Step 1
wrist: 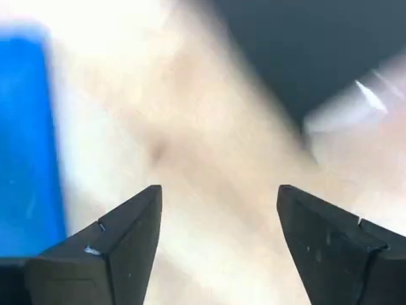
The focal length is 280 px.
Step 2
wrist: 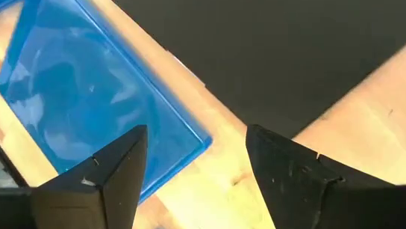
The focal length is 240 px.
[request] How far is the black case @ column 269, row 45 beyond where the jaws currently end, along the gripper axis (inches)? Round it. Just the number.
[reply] 1
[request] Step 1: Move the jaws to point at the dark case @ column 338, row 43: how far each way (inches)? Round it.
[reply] right by 2, up by 2
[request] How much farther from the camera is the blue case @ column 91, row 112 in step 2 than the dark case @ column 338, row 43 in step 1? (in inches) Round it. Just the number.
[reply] 3
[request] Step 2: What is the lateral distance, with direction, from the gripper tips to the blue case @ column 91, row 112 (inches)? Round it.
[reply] left by 3
